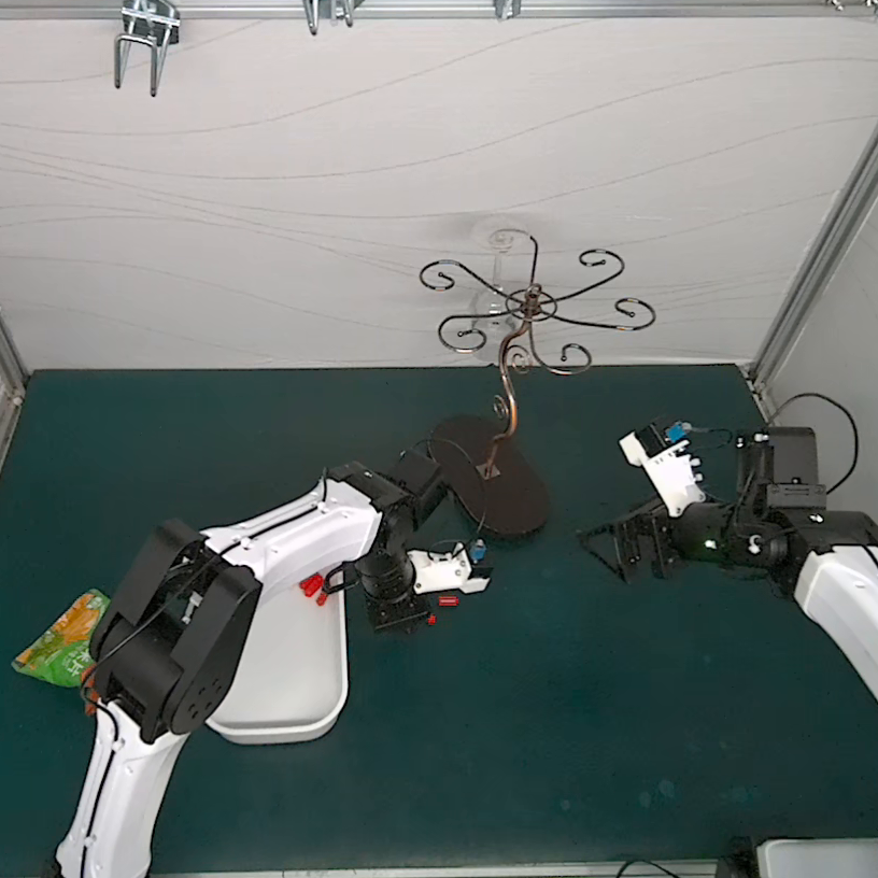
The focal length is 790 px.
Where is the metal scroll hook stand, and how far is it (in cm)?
(481, 459), 108.6 cm
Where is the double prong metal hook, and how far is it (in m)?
(151, 17), 0.794 m
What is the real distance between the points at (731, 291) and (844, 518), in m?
0.634
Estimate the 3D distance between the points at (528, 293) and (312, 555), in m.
0.414
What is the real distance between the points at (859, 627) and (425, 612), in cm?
40.4
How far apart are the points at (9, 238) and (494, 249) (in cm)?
65.5
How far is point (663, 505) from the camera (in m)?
0.758
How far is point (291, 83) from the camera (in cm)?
92.0
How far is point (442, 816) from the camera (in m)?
0.827
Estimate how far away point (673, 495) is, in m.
0.761
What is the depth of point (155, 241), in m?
1.075
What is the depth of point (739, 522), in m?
0.706
